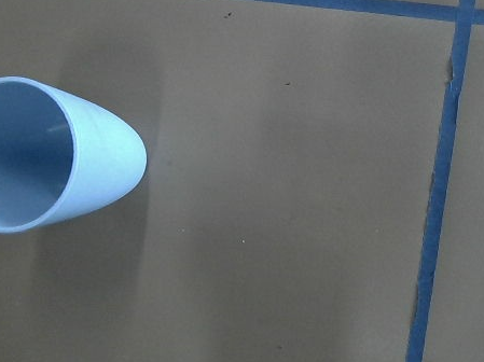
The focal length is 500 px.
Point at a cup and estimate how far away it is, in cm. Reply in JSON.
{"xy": [42, 156], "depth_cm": 32.1}
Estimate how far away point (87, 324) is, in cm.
35.0
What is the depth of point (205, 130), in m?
0.345
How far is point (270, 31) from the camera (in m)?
0.342
